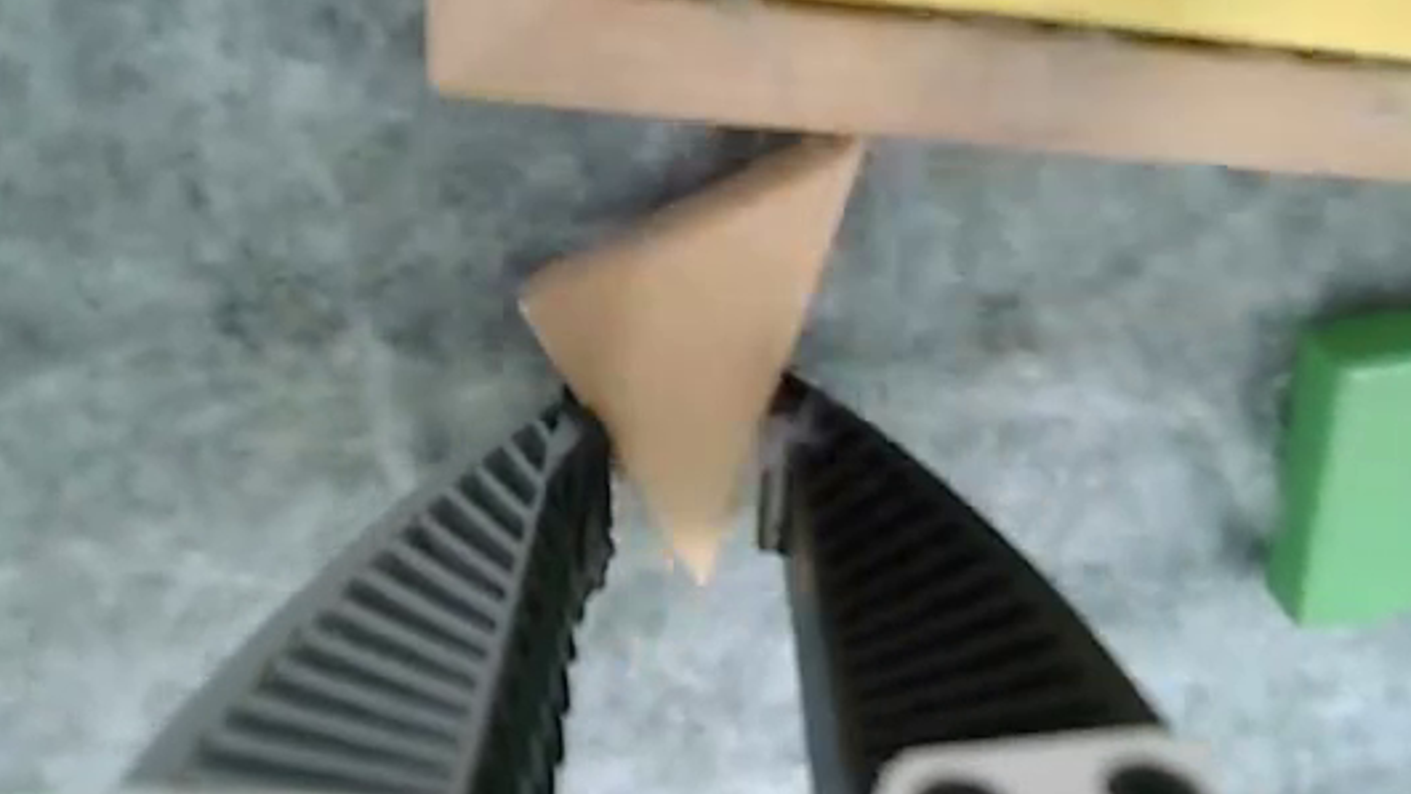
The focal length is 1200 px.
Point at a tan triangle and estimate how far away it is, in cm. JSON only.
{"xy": [696, 321], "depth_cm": 11.1}
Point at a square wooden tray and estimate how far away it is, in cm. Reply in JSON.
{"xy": [973, 81], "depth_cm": 10.4}
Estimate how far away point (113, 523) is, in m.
0.115
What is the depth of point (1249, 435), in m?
0.136
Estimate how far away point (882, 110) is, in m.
0.104
